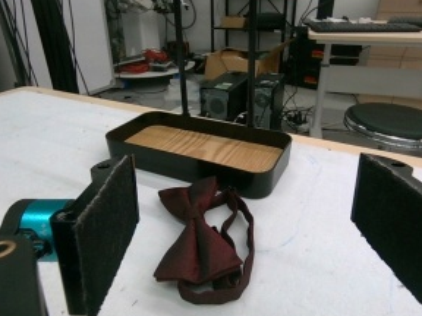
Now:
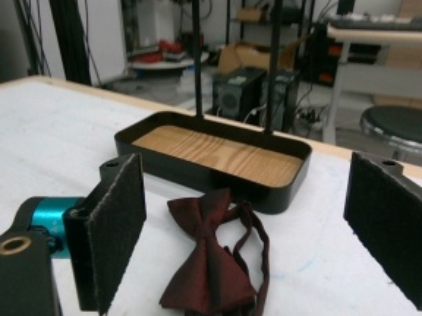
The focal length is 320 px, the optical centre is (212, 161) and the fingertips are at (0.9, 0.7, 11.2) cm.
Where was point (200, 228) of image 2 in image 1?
[189, 211]
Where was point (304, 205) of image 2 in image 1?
[286, 190]
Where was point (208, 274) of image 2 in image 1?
[198, 249]
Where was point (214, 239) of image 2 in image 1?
[203, 220]
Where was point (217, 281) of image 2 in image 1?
[206, 255]
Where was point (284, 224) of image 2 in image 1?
[268, 206]
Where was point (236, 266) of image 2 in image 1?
[223, 242]
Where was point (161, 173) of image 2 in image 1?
[152, 168]
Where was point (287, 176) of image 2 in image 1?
[270, 163]
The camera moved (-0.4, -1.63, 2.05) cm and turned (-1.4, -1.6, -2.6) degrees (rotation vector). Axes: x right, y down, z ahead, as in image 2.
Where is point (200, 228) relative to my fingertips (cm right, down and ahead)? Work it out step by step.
In image 1: (189, 211)
Lens distortion: small
Corrected for the turn = (189, 211) rotated by (1.4, 1.6, 2.6) degrees = (196, 202)
Disparity in y = 202 - 228 = -26 px
Pixels from centre = 202 - 161 = 41 px
Depth = (focal length * move down - pixels from centre * move ahead) / disparity = (320 * (-1.63) - 41 * 2.05) / (-26) = (-521.6 - 84.05) / (-26) = -605.65 / (-26) = 23.3 cm
Right of the camera = (x - centre x) * depth / focal length = (200 - 212) * 23.3 / 320 = -0.9 cm
Down from the camera = (y - centre y) * depth / focal length = (228 - 161) * 23.3 / 320 = 4.9 cm
From the fingertips = (right, down, depth) - fingertips = (-0.9, 4.9, 23.3) - (0.9, 0.7, 11.2) = (-1.8, 4.2, 12.1) cm
Would closing now pinch that exact spot? no
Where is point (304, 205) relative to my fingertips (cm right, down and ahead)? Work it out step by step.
In image 1: (286, 190)
Lens distortion: small
Corrected for the turn = (286, 190) rotated by (1.4, 1.6, 2.6) degrees = (294, 186)
Disparity in y = 186 - 205 = -19 px
Pixels from centre = 186 - 161 = 25 px
Depth = (focal length * move down - pixels from centre * move ahead) / disparity = (320 * (-1.63) - 25 * 2.05) / (-19) = (-521.6 - 51.25) / (-19) = -572.85 / (-19) = 30.2 cm
Right of the camera = (x - centre x) * depth / focal length = (304 - 212) * 30.2 / 320 = 8.7 cm
Down from the camera = (y - centre y) * depth / focal length = (205 - 161) * 30.2 / 320 = 4.2 cm
From the fingertips = (right, down, depth) - fingertips = (8.7, 4.2, 30.2) - (0.9, 0.7, 11.2) = (7.8, 3.5, 19.0) cm
Would closing now pinch that exact spot? no
